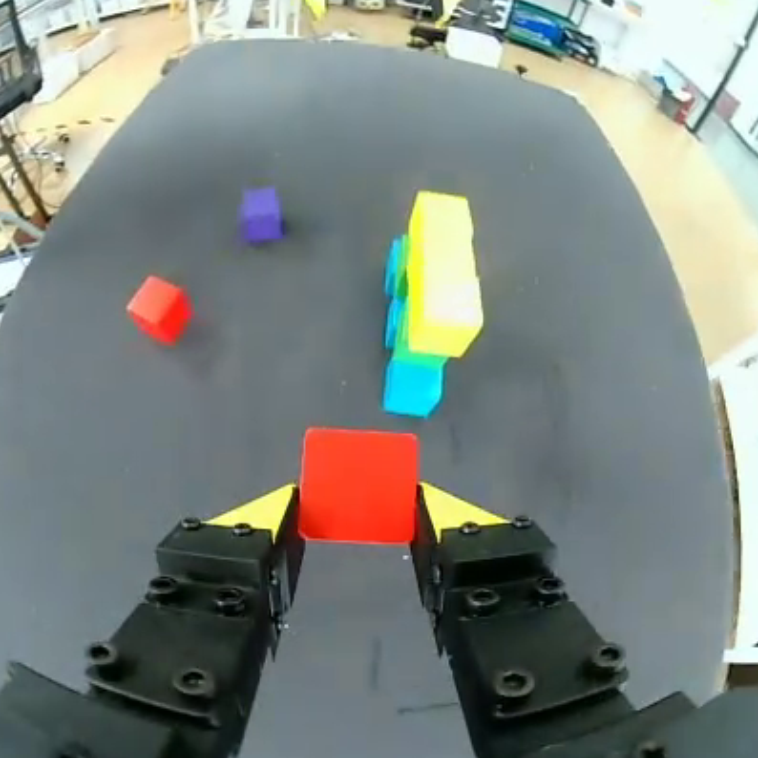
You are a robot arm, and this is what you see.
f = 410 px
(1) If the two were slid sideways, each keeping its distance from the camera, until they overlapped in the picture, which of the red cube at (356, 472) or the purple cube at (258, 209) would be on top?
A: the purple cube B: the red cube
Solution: B
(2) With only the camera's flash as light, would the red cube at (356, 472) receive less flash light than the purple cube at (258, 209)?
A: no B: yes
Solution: A
